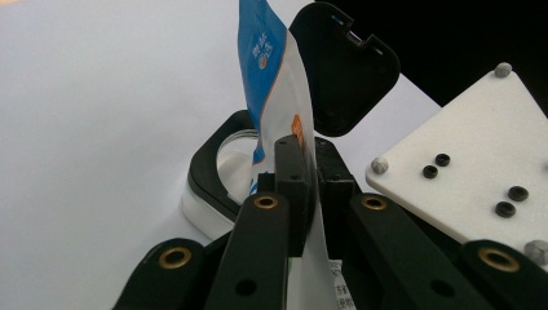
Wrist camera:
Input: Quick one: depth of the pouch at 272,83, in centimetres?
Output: 13.4 centimetres
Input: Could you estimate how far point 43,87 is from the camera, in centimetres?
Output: 24.1 centimetres
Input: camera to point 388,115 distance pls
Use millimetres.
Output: 395 millimetres
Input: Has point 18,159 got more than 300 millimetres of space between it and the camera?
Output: no
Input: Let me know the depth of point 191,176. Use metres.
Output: 0.167 metres
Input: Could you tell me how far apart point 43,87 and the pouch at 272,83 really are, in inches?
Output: 8.9 inches
